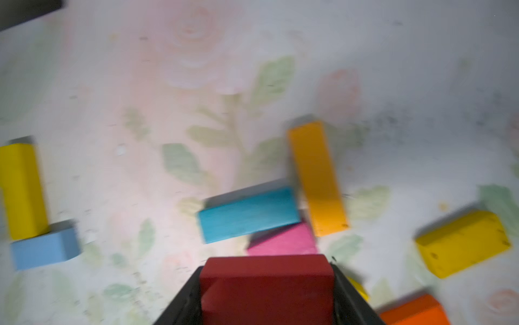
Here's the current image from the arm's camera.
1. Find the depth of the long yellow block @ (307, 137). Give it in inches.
The depth is 6.1 in.
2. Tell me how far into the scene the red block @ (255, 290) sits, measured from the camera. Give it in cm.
It's about 7.3 cm away.
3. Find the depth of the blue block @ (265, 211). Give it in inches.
6.4 in.
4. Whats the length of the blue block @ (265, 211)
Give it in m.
It's 0.089 m long.
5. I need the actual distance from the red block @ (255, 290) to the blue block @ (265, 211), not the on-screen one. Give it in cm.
Somewhere around 9.0 cm.
